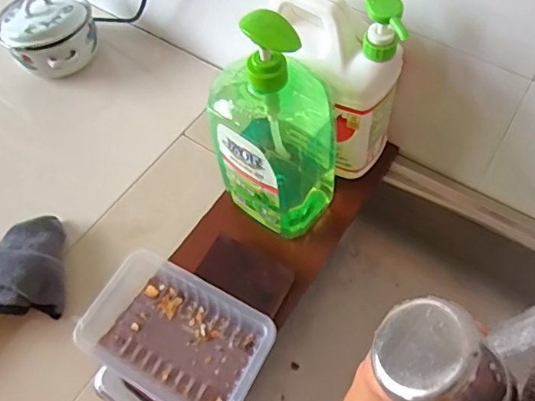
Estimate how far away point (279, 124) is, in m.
0.466
